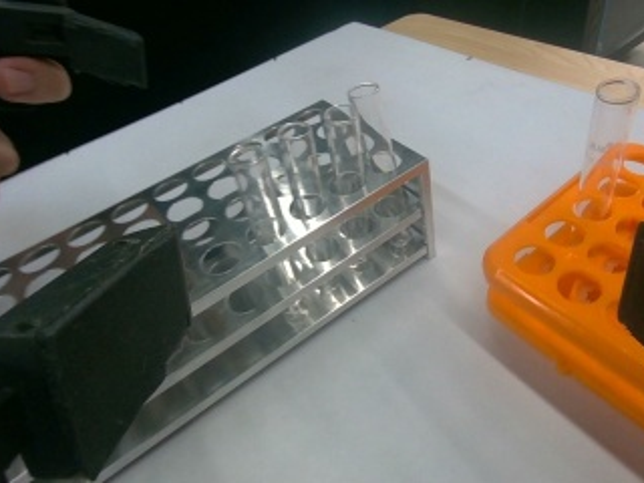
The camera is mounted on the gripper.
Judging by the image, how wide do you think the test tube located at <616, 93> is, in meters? 0.015 m
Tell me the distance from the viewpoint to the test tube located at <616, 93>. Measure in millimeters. 162 mm
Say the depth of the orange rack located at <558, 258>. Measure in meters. 0.196 m
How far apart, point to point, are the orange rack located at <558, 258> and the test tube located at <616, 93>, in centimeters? 7.2 cm
